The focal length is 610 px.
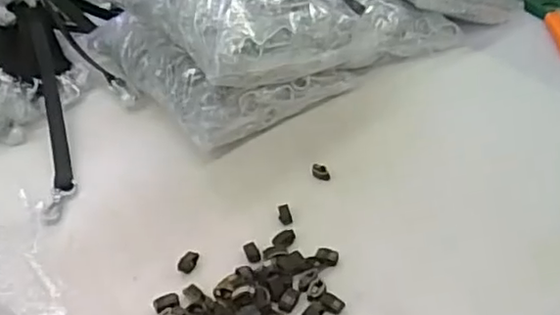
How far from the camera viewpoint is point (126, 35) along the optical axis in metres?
0.673

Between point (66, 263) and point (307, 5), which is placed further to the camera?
point (307, 5)

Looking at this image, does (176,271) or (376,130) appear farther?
(376,130)

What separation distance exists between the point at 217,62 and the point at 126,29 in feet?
0.659

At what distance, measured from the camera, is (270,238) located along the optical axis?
1.641 feet

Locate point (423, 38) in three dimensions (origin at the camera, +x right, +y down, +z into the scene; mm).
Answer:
(160, -131, 662)

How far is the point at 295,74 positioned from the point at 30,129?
0.932ft

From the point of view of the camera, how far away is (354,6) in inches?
23.94

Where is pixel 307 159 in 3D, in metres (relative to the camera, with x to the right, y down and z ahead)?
(0.027, 0.003, 0.569)

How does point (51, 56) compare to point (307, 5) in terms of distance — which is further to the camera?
point (51, 56)

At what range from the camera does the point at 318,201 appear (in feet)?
1.722

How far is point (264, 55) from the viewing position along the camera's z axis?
0.538 metres

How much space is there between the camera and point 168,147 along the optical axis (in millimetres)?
612

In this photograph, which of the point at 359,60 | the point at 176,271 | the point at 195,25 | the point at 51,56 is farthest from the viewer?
the point at 51,56

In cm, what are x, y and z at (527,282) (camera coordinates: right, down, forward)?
(17.9, 9.0, 42.4)

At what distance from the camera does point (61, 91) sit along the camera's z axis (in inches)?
26.78

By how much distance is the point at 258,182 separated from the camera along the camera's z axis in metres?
0.555

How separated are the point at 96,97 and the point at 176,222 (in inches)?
8.55

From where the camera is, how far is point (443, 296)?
1.408ft

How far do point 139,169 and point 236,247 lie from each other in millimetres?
148

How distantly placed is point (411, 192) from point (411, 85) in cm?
15.8

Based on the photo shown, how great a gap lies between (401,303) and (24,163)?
0.392m

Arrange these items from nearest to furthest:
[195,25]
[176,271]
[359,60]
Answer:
1. [176,271]
2. [195,25]
3. [359,60]
